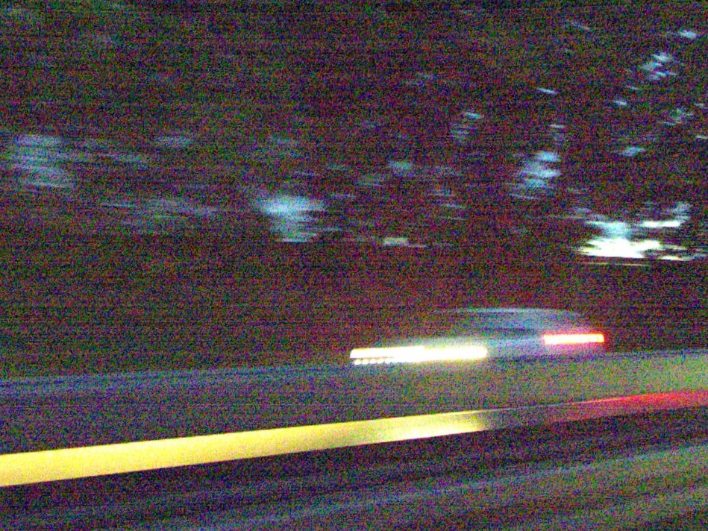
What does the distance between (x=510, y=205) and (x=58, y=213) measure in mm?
14386

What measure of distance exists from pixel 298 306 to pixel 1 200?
7.81m

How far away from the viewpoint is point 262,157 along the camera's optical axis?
17986 millimetres

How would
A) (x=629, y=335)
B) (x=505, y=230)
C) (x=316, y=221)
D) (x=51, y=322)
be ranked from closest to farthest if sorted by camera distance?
(x=51, y=322) < (x=316, y=221) < (x=505, y=230) < (x=629, y=335)

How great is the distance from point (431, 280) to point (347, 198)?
3.55m

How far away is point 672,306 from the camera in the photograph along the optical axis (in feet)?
102

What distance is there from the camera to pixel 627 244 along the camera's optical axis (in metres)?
31.8

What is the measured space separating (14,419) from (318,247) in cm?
1144

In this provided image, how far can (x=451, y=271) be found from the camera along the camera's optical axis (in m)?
23.2

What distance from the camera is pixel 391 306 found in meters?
21.5

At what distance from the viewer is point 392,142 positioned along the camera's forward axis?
2349cm

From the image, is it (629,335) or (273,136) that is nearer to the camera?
(273,136)

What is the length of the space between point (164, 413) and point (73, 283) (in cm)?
703

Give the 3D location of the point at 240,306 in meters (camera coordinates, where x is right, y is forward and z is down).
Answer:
(-2.93, 18.63, 1.02)

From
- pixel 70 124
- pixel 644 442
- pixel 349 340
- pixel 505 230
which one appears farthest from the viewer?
pixel 505 230

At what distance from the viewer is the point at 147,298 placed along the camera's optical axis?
17.2 metres

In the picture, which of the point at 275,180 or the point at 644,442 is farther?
the point at 275,180

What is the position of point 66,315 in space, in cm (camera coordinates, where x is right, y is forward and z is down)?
(-642, 1576, 107)

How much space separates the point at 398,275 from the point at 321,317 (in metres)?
4.72

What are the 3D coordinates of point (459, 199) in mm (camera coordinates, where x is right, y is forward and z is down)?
(3197, 23286, -1934)

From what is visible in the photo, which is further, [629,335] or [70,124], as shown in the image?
[629,335]

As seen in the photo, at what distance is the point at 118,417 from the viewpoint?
971cm

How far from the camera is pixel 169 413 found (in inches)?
400
